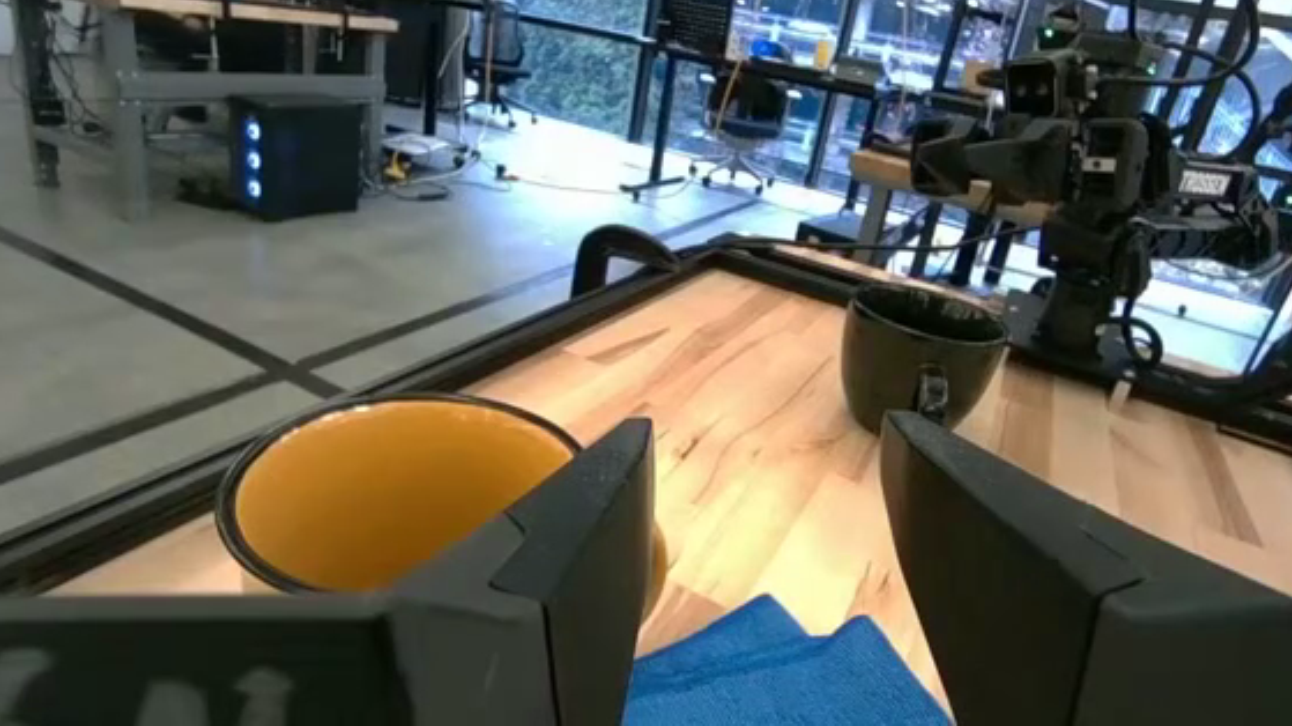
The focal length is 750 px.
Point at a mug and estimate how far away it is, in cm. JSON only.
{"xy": [923, 341], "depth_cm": 49.8}
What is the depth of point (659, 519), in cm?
40.1
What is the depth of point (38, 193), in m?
2.966
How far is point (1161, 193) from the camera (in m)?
0.626
